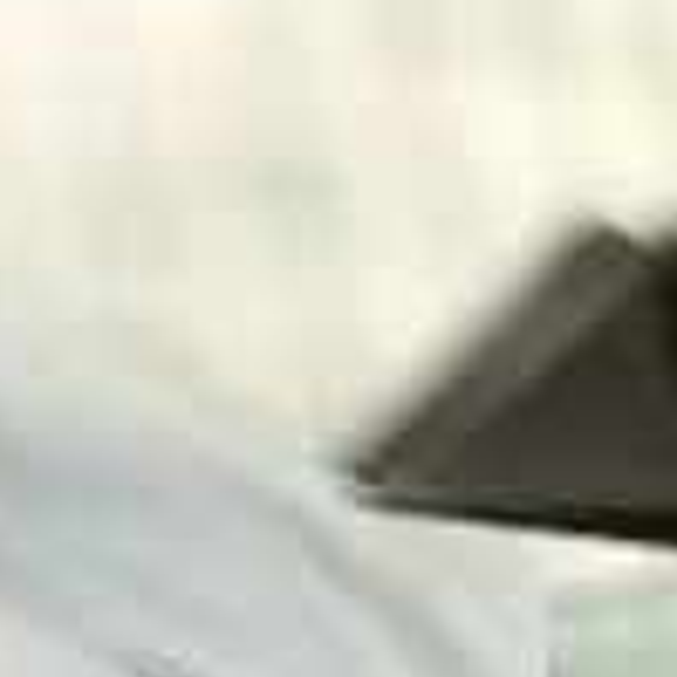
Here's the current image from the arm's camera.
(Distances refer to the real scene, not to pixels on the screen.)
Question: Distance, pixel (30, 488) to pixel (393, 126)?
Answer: Straight line: 8.8 inches.

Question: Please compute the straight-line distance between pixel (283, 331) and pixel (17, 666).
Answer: They're about 6.3 inches apart.

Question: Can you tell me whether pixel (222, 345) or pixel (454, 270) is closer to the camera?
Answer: Pixel (222, 345) is nearer the lens.

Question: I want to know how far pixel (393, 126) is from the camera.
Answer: About 24.7 inches.

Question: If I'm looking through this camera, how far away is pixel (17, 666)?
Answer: The camera is 18.0 inches from pixel (17, 666).

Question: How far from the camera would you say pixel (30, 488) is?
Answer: About 18.8 inches.

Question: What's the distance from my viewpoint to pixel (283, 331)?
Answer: Its depth is about 22.1 inches.

